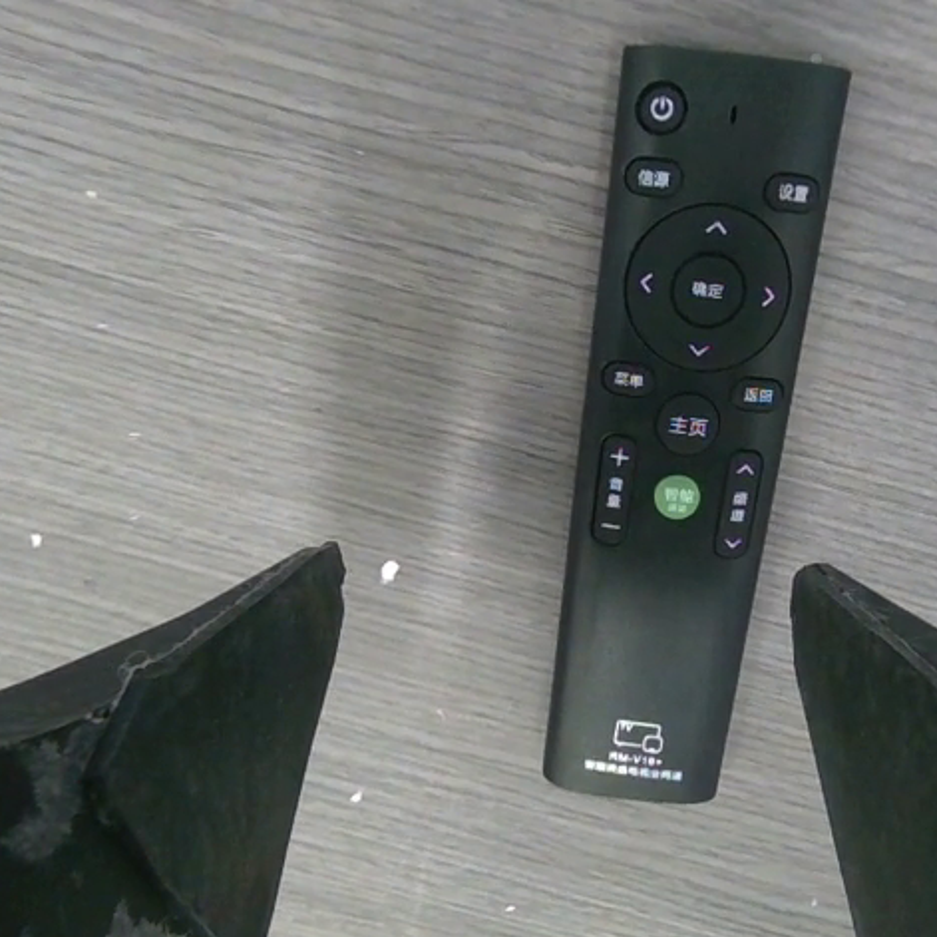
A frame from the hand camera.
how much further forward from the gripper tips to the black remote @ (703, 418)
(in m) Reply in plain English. In the pointing direction, the distance still to close between the jaws and the black remote @ (703, 418) is 0.030m.
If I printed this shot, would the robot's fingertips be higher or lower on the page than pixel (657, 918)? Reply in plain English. The robot's fingertips are higher in the shot.
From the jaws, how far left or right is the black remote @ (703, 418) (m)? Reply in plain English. To be in line with the black remote @ (703, 418), the fingertips should slide 0.026m to the right.
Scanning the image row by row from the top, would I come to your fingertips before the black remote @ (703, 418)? No.
